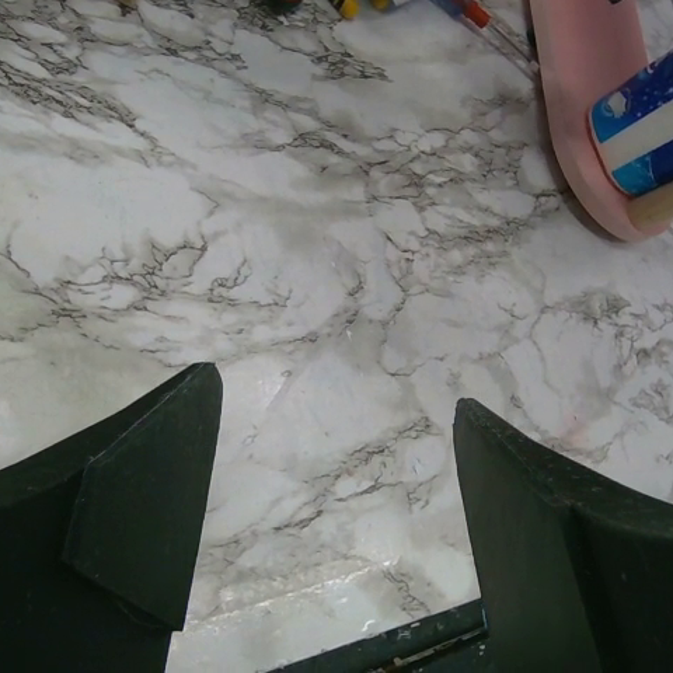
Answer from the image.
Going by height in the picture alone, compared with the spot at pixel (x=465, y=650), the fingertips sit higher.
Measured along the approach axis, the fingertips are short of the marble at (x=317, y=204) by 8.5 inches.
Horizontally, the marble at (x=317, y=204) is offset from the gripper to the left.
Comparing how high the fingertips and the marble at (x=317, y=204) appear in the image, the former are lower.
